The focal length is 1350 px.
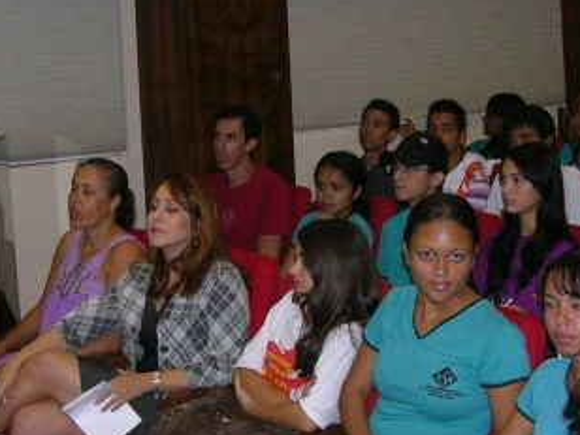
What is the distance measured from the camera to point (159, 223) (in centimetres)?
370

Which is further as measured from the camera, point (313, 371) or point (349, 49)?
point (349, 49)

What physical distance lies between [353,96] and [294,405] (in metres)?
4.43

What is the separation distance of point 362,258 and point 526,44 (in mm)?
5265

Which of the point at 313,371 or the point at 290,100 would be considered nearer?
the point at 313,371

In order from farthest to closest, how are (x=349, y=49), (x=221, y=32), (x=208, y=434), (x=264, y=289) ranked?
(x=349, y=49) → (x=221, y=32) → (x=264, y=289) → (x=208, y=434)

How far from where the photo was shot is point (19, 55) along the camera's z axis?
6.34 metres

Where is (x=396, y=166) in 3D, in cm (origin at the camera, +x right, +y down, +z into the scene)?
(38, -18, 485)

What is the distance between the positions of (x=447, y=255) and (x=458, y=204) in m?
0.16

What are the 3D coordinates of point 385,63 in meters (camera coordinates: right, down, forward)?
(0.53, -0.87, 7.71)

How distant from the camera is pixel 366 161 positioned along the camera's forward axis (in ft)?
21.7

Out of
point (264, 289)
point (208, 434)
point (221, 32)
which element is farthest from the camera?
point (221, 32)

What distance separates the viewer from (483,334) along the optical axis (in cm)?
300

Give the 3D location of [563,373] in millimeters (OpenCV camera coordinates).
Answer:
(547, 313, 2727)

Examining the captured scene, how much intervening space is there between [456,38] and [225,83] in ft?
7.15

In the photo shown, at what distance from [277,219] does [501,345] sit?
2.54m

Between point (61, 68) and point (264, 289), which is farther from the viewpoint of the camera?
point (61, 68)

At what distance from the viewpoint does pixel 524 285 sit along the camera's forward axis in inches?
160

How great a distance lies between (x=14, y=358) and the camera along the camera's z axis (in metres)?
3.90

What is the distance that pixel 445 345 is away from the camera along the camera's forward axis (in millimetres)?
3027

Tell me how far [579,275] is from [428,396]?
0.53m

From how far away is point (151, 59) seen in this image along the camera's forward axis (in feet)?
21.1

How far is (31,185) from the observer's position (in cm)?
641
